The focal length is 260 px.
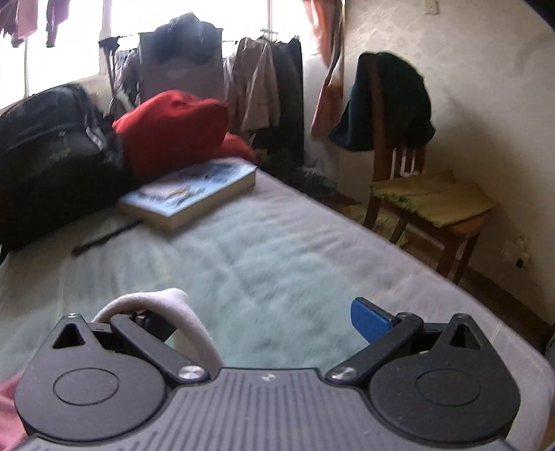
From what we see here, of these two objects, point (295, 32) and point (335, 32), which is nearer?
point (335, 32)

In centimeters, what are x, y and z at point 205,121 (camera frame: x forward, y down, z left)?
(63.6, -31.6, 17.1)

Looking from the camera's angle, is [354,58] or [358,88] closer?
[358,88]

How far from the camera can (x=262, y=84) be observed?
142.5 cm

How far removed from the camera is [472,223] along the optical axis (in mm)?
628

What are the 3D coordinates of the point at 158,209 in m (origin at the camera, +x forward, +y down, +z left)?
(0.409, -0.049, 0.187)

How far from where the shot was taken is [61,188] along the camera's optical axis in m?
0.35

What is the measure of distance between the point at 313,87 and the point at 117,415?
1.96m

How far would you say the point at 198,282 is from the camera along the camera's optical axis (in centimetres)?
28.9

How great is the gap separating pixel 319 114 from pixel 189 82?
900 mm

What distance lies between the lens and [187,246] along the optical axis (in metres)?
0.35

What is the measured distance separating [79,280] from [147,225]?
0.16 metres

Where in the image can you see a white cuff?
[163, 302]

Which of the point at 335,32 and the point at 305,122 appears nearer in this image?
the point at 335,32

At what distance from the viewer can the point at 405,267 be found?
0.32m

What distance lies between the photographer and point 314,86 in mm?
1591

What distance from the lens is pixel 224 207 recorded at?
18.41 inches

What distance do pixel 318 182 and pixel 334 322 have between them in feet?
5.25
